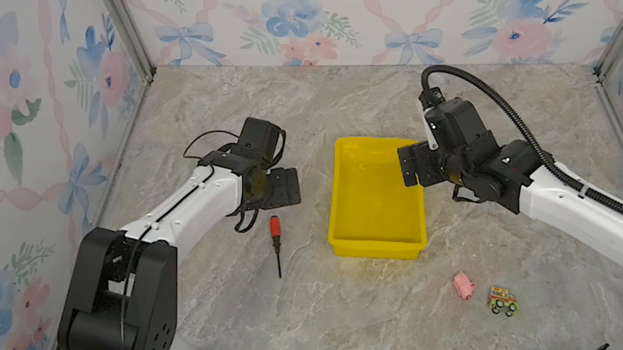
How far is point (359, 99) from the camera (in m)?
1.16
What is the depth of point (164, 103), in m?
1.16
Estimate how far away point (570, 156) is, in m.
1.06
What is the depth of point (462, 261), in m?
0.91
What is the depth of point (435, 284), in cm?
88.7
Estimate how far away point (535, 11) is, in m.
1.13
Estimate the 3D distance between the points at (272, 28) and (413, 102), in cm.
39.1
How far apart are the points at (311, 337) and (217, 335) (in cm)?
16.2
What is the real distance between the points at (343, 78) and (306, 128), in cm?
18.1
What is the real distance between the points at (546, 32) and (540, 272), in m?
0.58
